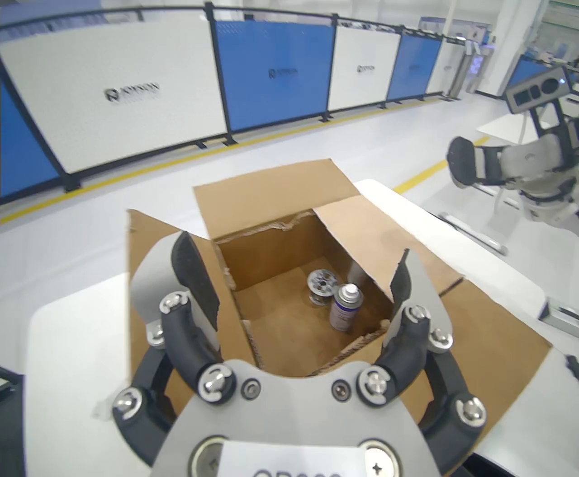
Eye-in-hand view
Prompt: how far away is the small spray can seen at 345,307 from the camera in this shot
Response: Roughly 331 millimetres.

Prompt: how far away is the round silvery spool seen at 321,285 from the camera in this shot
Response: Roughly 402 millimetres.

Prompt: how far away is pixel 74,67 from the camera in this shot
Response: Roughly 1335 millimetres.

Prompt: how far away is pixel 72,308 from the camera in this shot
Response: Roughly 404 millimetres.

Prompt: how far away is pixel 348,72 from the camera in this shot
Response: Roughly 2705 millimetres.

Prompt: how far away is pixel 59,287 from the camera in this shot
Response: Roughly 1084 millimetres.

